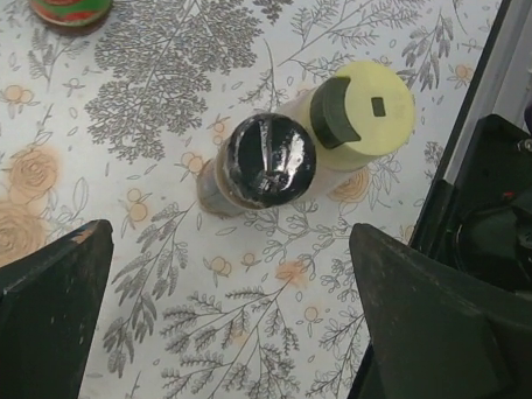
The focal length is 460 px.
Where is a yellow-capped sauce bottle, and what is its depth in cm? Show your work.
Location: (356, 116)
Edges: (320, 86), (366, 163)
Span in the image = √((366 − 320)² + (163 − 86)²) = 90 px
Actual span ≈ 4.2 cm
Depth = focal length × actual span ÷ span in the image = 460 × 4.2 ÷ 90 = 21.5 cm
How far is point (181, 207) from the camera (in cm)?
29.2
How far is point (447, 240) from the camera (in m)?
0.323
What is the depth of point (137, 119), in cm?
29.5
